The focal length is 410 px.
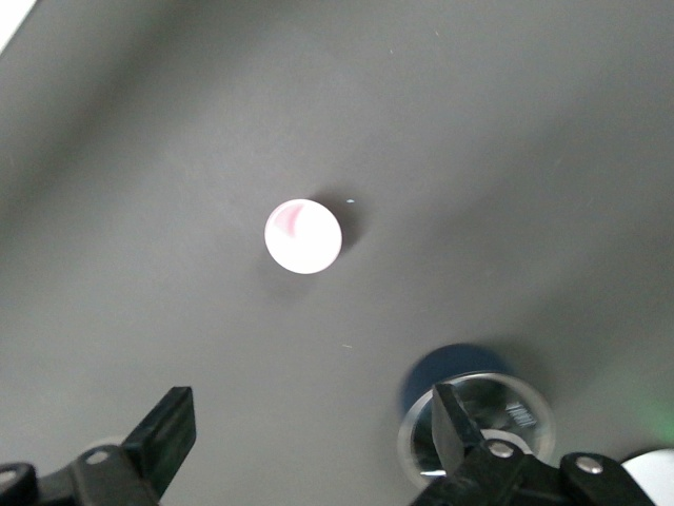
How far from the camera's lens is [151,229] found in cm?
49.8

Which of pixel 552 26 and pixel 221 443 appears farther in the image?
pixel 221 443

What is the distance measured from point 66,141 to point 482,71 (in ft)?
1.600

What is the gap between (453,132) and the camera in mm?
472

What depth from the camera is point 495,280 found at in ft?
1.685

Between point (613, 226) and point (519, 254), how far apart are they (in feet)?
0.388

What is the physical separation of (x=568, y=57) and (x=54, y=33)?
57.3 cm

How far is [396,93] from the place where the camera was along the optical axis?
0.462 metres

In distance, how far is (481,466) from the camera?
0.371 feet

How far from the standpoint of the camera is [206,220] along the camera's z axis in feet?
1.628

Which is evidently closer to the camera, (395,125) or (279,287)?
(395,125)

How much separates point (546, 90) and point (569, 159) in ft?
0.280

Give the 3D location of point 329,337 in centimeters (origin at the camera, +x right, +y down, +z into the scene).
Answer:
(-1.5, 10.4, 53.1)

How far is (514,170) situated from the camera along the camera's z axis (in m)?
0.482

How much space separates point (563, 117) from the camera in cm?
46.8

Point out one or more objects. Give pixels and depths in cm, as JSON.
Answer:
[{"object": "cup", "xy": [302, 237], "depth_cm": 43.4}]

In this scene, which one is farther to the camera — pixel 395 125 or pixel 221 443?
pixel 221 443

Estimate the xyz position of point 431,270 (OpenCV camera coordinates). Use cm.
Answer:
(11.4, 1.6, 51.1)
